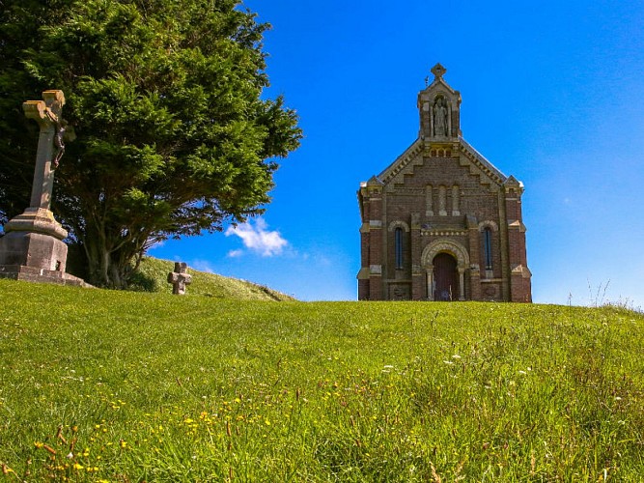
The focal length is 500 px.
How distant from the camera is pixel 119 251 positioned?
21.7 metres

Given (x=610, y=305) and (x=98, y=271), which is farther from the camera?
(x=98, y=271)

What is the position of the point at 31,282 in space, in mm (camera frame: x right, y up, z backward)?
(-8540, -1206, -14578)

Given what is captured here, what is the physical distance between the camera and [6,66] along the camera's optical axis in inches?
739

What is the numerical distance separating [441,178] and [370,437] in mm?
29514

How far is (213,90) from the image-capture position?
63.5 feet

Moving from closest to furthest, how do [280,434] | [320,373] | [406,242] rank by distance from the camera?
[280,434] < [320,373] < [406,242]

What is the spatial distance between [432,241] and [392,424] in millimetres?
26698

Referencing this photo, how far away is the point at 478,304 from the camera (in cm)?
1516

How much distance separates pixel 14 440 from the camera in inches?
168

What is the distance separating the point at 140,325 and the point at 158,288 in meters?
15.6

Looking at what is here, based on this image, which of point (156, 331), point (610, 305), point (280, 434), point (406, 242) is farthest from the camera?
point (406, 242)

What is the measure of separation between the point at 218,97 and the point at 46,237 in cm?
811

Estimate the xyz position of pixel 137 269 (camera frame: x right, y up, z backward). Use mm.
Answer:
(-9416, -1405, -25328)

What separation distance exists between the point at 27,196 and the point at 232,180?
8741 mm

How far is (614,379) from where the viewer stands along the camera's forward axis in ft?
16.4

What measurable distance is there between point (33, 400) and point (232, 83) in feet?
54.8

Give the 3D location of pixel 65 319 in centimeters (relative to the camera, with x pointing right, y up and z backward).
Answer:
(-543, -164, -1048)

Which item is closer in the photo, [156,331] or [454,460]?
[454,460]

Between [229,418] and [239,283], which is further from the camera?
[239,283]

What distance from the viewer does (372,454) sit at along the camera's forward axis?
3172 millimetres

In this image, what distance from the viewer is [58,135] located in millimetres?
16625

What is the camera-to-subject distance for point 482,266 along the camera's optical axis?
29.4 m
